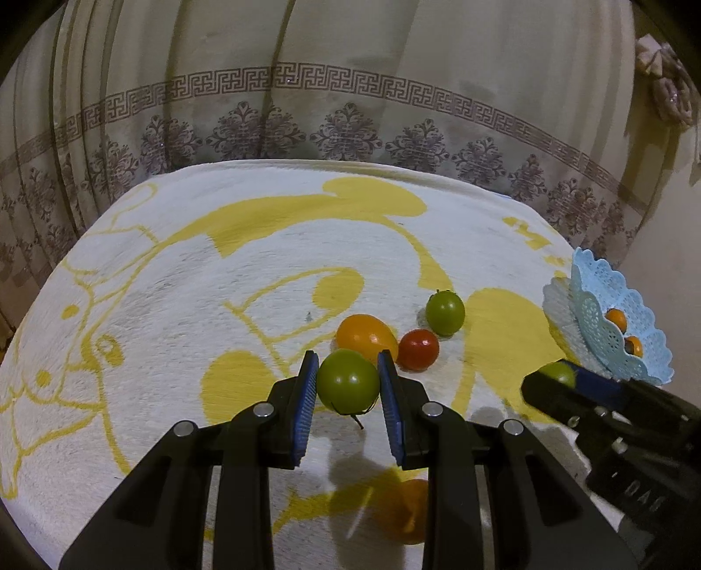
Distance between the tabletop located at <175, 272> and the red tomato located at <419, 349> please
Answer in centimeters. 21.2 cm.
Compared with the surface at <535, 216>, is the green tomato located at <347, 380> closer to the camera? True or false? True.
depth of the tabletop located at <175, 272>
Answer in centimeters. 20.6 cm.
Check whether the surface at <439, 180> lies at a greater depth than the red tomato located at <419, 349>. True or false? True.
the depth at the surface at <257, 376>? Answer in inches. 6.3 in.
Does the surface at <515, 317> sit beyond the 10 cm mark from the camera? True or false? True.
